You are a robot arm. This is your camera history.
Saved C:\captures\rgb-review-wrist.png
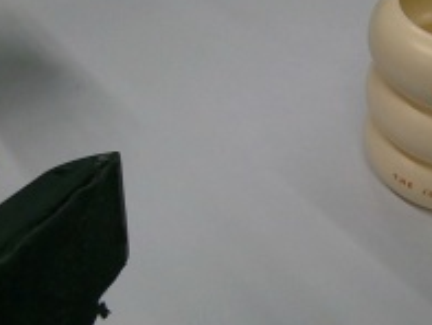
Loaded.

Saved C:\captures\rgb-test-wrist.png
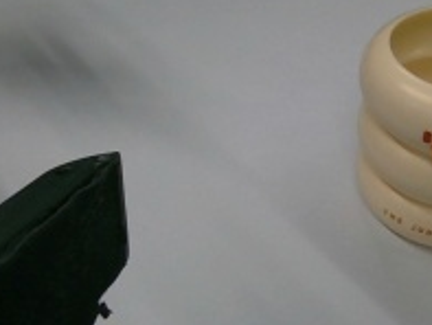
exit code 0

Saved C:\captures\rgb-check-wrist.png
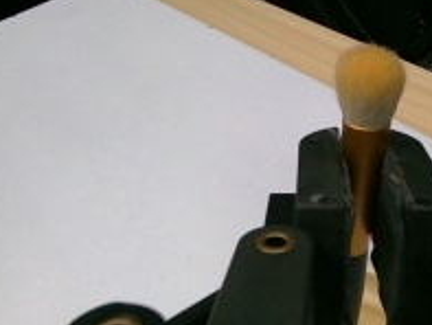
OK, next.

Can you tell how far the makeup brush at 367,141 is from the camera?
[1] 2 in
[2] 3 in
2
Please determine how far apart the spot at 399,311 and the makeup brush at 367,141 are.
1 in
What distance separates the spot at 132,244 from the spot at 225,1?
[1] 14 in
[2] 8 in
1
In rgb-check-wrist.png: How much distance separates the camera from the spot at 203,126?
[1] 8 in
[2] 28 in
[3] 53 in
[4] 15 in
4
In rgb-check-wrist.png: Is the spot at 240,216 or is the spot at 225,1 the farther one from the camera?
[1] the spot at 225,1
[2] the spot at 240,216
1
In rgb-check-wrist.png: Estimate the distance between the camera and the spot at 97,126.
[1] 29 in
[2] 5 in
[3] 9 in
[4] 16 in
4
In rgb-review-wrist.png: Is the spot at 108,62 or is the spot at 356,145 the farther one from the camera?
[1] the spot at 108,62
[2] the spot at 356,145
1
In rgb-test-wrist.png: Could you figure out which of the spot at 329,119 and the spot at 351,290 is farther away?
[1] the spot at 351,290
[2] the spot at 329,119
2
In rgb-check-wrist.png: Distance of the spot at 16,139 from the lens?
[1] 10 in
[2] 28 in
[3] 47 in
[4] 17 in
4
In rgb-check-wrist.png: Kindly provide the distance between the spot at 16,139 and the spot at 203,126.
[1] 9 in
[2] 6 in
2
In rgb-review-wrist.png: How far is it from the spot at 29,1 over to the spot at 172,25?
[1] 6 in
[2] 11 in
1
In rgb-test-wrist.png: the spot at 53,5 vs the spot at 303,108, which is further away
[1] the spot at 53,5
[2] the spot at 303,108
1
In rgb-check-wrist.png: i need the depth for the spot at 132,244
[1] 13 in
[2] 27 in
1
